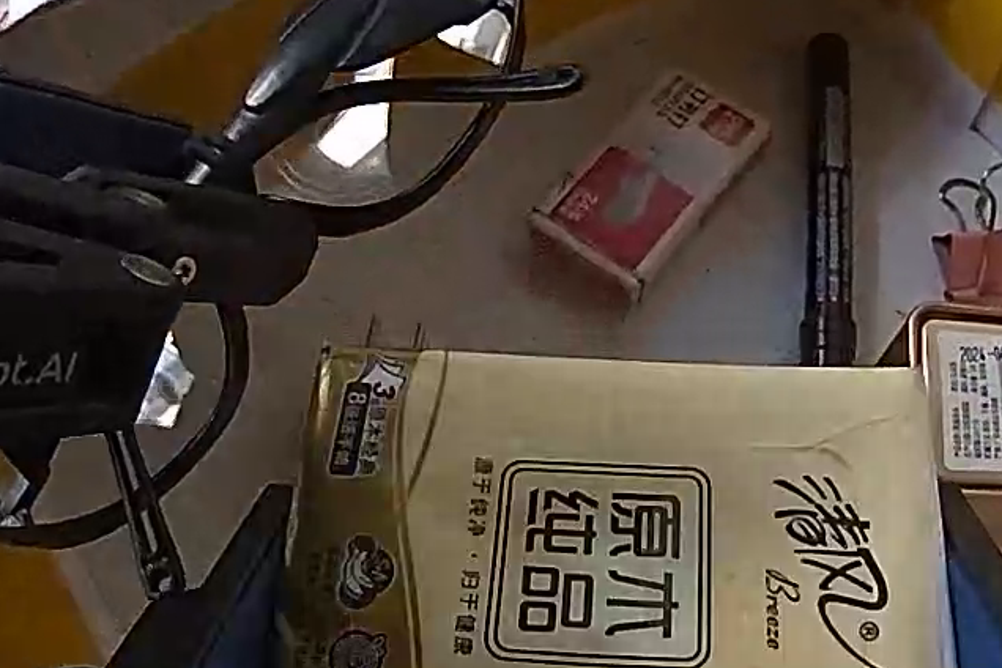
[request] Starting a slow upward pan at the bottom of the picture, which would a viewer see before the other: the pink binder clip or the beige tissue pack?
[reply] The beige tissue pack
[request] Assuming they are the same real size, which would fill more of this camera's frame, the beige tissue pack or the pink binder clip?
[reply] The beige tissue pack
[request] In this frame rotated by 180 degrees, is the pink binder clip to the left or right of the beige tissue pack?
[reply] Left
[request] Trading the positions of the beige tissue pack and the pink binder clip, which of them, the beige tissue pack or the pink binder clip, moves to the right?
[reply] The beige tissue pack
